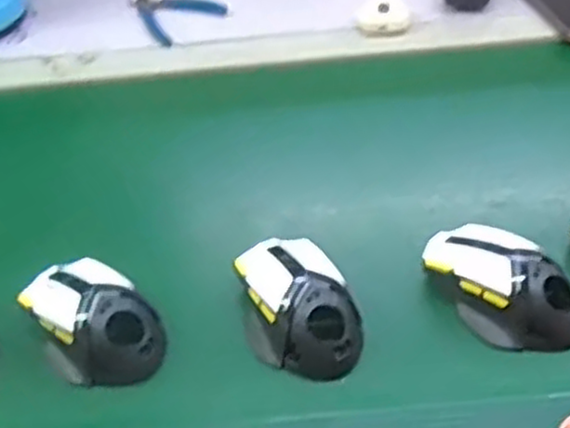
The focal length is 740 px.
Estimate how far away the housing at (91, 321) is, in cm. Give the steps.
Opposite edges: (63, 263), (132, 384)
Real span ≈ 9.6 cm
Apparent span = √((132 - 63)² + (384 - 263)²) = 139 px
Depth = focal length · real span / apparent span = 740 · 9.6 / 139 = 51.1 cm
